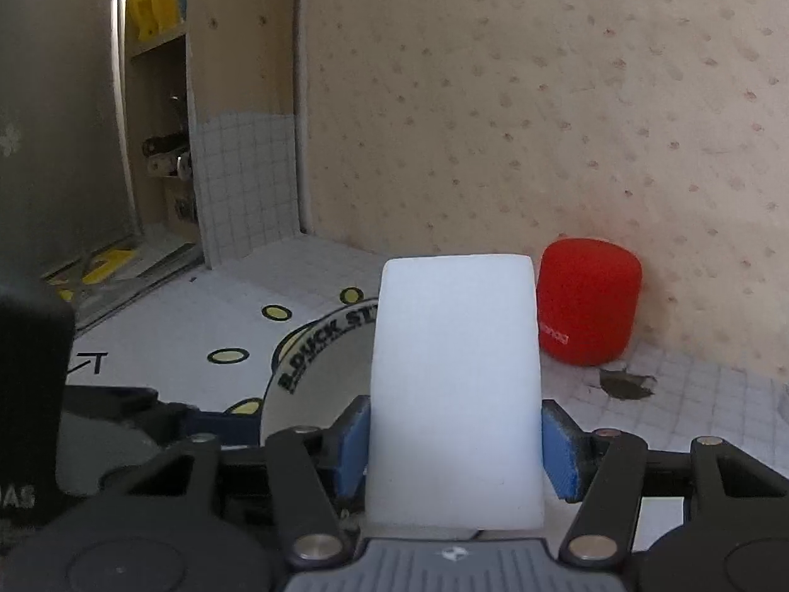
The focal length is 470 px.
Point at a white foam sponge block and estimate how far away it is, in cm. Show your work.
Position in the image: (455, 389)
Edge pixels: (370, 398), (541, 394)
Span in pixels = sqrt((541 - 370)**2 + (398 - 394)**2) = 171 px
Real span ~ 5.0 cm
Depth = focal length * real span / span in pixels = 470 * 5.0 / 171 = 13.7 cm
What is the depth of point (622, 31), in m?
0.284
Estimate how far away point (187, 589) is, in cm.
4.2
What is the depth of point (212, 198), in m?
0.436
